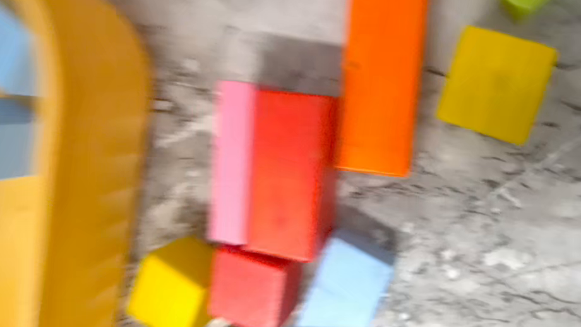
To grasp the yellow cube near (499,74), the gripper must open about 3.0 cm.
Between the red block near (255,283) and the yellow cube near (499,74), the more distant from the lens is the red block.
